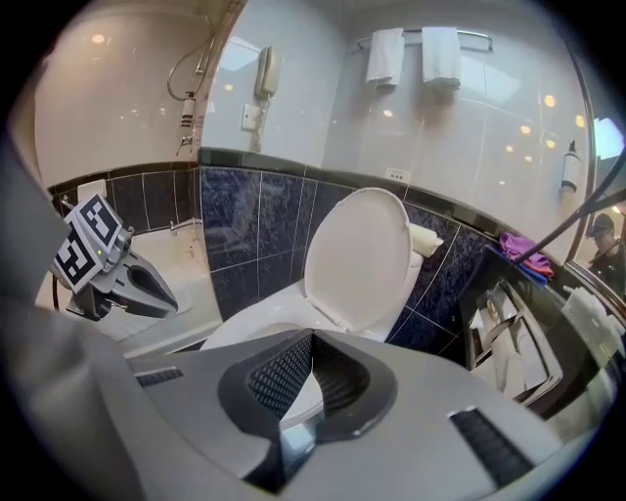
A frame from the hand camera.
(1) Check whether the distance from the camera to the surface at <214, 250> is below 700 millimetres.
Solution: yes
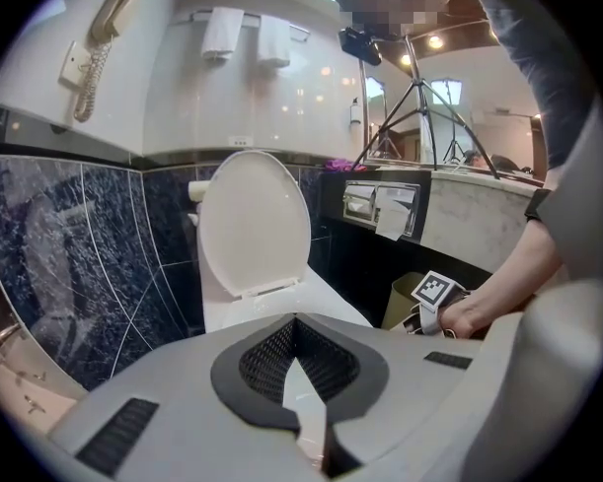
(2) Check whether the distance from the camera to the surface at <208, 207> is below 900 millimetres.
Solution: yes
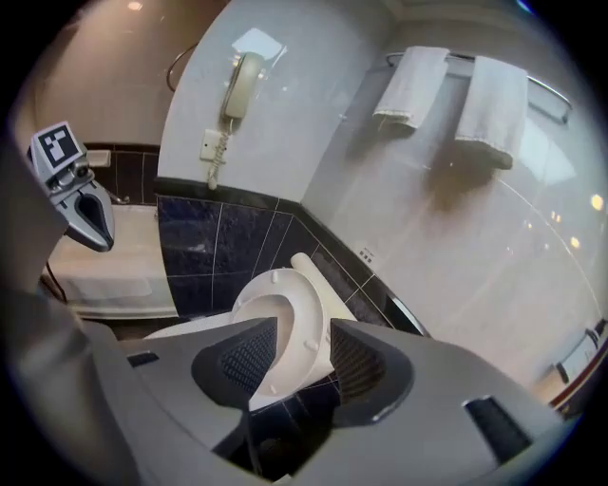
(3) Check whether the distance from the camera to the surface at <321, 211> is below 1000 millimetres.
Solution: yes
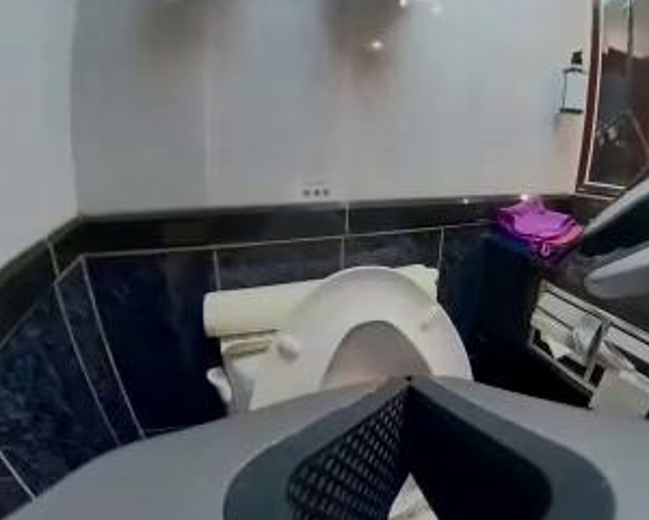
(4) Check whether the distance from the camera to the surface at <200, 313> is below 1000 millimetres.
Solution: yes
